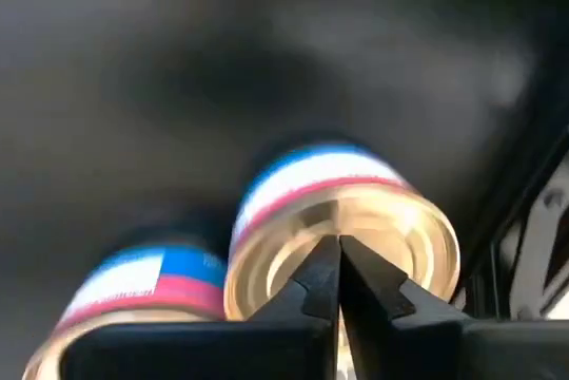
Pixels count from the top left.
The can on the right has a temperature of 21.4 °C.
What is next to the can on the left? Another can is next to it, on its right.
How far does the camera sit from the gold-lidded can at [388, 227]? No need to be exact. About 5 inches
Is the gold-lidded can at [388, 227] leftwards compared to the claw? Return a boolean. False
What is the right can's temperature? 21.4 °C
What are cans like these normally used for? Storing preserved food
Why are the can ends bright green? The can ends aren't green; they are gold-colored.
